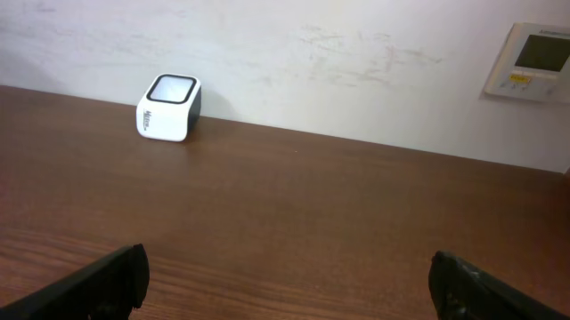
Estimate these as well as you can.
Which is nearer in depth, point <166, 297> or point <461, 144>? point <166, 297>
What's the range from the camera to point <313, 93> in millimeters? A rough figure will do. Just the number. 593
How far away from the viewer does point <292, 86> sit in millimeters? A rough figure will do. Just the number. 590
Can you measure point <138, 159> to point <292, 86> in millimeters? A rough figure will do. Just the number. 319
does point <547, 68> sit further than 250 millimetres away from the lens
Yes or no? Yes
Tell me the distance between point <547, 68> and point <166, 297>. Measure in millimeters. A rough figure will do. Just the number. 693
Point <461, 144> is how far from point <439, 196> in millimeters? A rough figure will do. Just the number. 204
